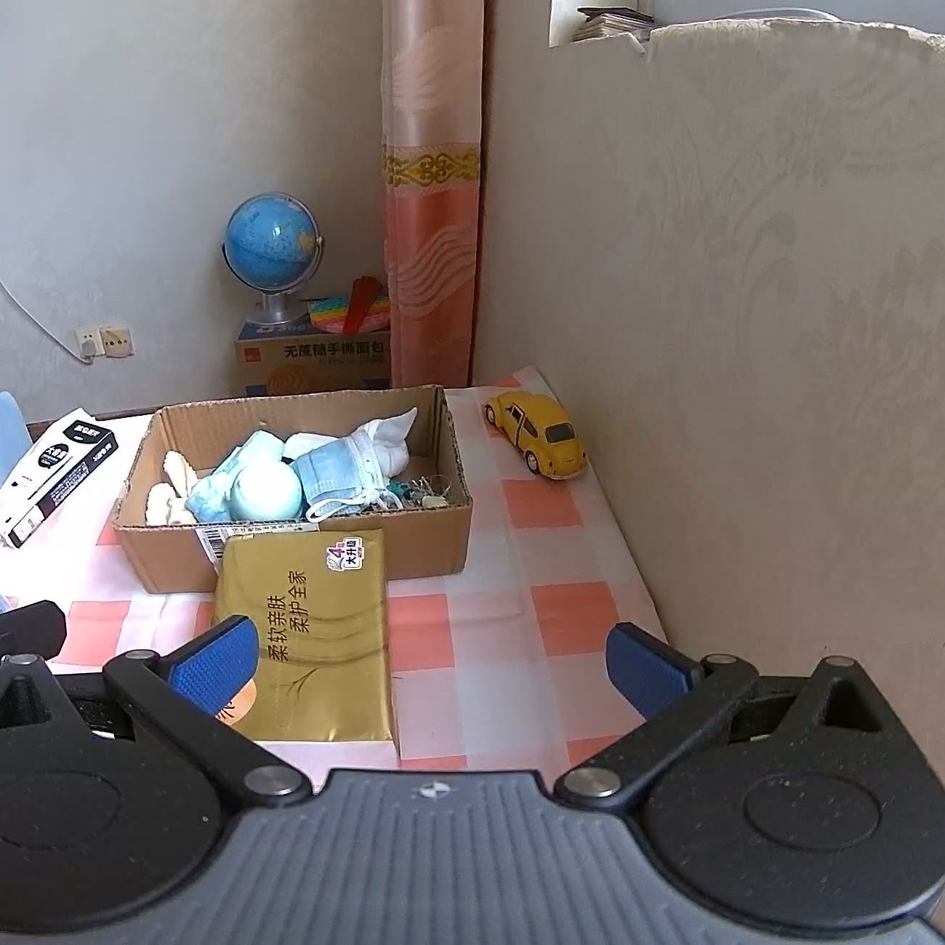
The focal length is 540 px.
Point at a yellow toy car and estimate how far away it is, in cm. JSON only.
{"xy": [531, 421], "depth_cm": 44.0}
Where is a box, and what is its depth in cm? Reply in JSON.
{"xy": [75, 444], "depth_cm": 44.0}
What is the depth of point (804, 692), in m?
0.068
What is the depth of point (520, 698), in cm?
29.5
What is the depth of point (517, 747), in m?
0.272
